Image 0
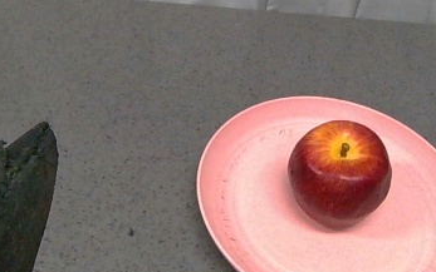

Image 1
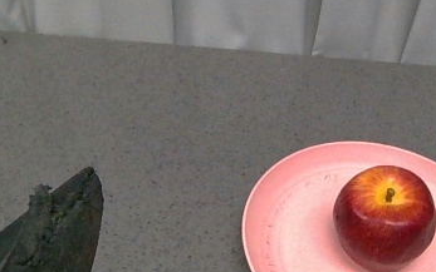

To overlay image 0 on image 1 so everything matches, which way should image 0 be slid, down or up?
down

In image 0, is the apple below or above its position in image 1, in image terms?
above

